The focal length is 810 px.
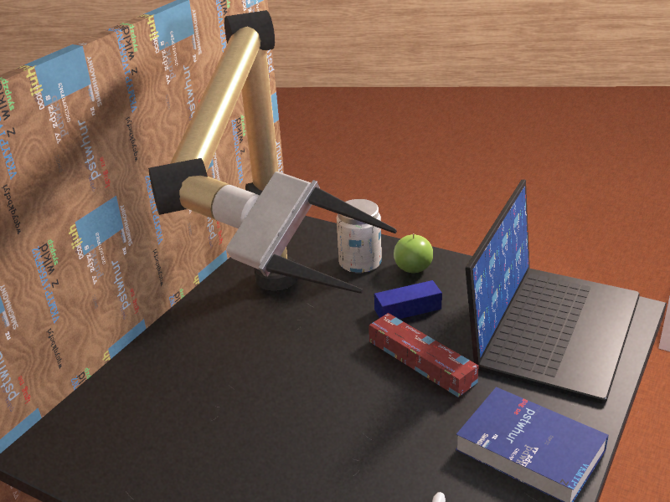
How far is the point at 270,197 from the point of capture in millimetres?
969

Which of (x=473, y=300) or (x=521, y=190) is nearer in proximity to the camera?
(x=473, y=300)

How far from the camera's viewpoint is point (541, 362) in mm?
1288

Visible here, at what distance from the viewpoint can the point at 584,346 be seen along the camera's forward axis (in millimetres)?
1316

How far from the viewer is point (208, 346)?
1.385 m

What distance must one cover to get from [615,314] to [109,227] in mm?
860

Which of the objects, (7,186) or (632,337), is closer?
(7,186)

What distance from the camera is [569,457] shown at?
1.095m

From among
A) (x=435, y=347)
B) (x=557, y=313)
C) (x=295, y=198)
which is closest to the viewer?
(x=295, y=198)

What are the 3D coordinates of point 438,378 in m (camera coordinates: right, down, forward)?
(0.162, 0.201, 1.267)

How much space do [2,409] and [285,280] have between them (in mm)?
538

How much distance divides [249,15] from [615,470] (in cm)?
164.8

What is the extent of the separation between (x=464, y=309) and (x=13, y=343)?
74.5cm

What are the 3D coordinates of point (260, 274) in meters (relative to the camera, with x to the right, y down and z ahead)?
(-0.140, 0.043, 1.505)

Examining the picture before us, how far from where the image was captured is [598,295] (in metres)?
1.431

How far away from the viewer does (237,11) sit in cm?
145.9

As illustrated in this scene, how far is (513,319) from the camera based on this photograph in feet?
4.545
